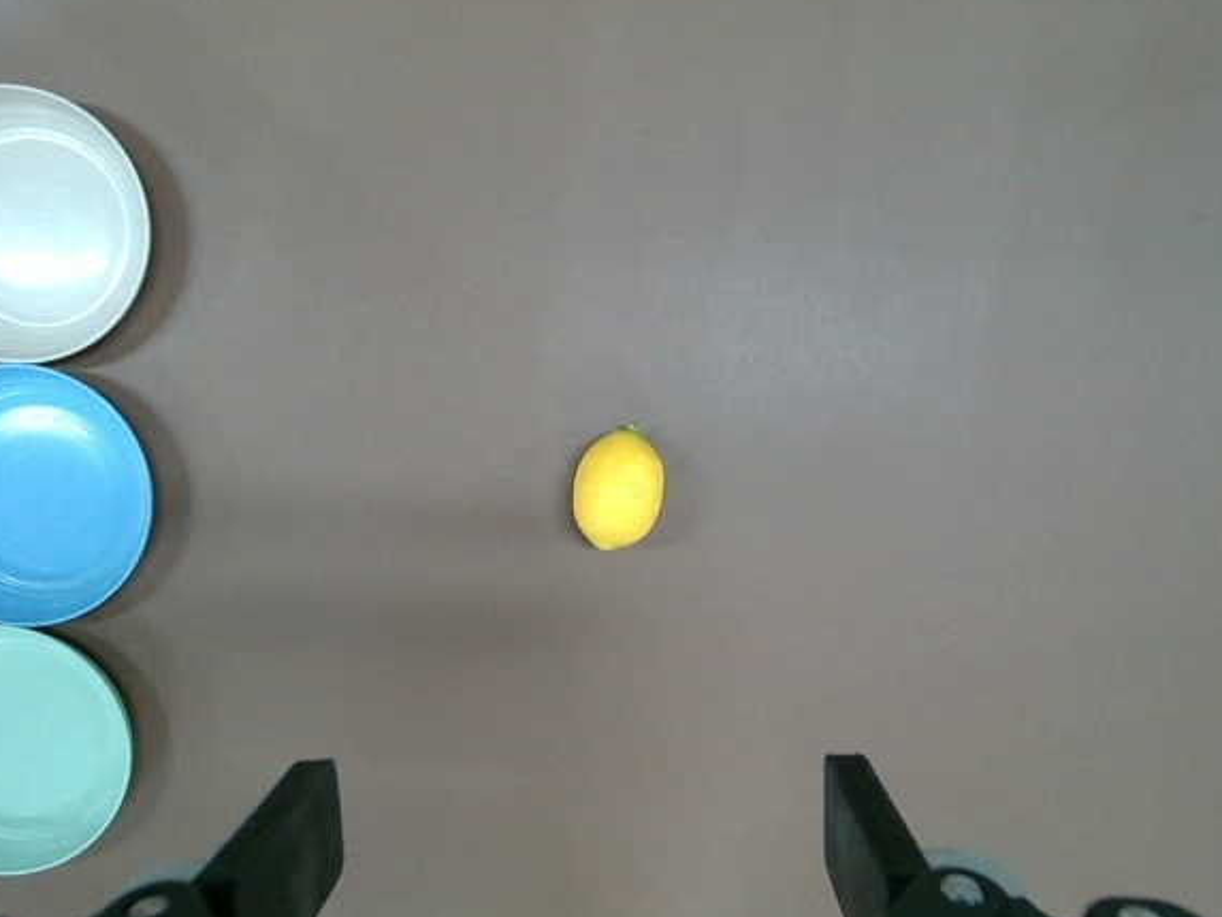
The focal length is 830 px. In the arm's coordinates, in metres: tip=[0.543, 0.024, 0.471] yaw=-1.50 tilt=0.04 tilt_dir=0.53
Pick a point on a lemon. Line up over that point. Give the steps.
Lemon: pixel (617, 487)
Going straight down, the gripper lands at: (629, 509)
Error right in the image ≈ -0.008 m
Error up in the image ≈ 0.016 m
Image right, in the arm's axes = (cos(yaw), sin(yaw)) = (cos(-1.50), sin(-1.50)) = (0.071, -0.997)
Image up, in the arm's axes = (-sin(yaw), cos(yaw)) = (0.997, 0.071)
Move = error right × image right + error up × image up = -0.008 × (0.071, -0.997) + 0.016 × (0.997, 0.071) = (0.015, 0.009) m
Target = tip + move = (0.543, 0.024) + (0.015, 0.009) = (0.558, 0.033) m
Distance to move = √(0.015² + 0.009²) = 0.017 m
Lined up before the move (within 0.02 m)? 0.017 < 0.02, so yes
